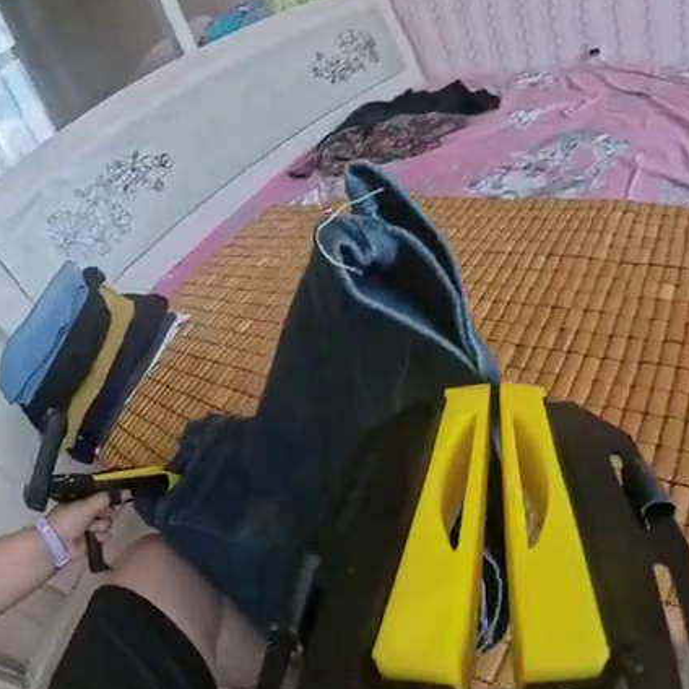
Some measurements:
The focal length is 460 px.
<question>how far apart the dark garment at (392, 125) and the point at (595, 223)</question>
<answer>Just about 92.2cm.</answer>
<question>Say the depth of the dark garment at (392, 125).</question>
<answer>Looks like 144.8cm.</answer>
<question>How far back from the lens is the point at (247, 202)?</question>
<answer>The point at (247, 202) sits about 161.8cm away.</answer>
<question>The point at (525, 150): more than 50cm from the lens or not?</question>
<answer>yep</answer>
